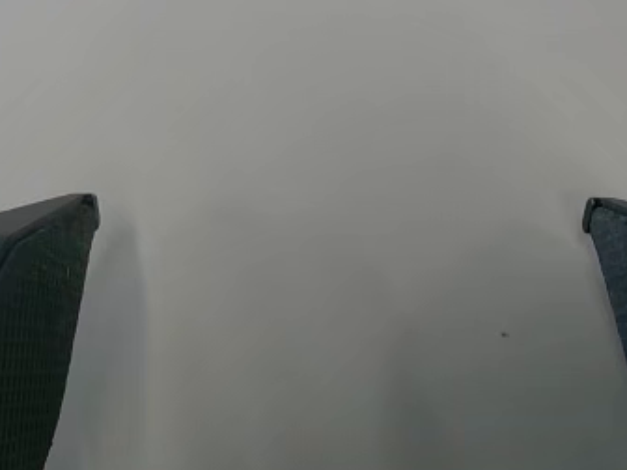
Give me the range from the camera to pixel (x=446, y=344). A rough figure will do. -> about 0.10 meters
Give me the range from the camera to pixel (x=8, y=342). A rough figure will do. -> about 0.07 meters
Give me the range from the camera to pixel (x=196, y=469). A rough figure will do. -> about 0.10 meters
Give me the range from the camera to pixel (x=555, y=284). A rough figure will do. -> about 0.11 meters
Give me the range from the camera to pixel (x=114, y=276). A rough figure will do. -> about 0.11 meters
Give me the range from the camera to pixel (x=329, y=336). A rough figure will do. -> about 0.11 meters
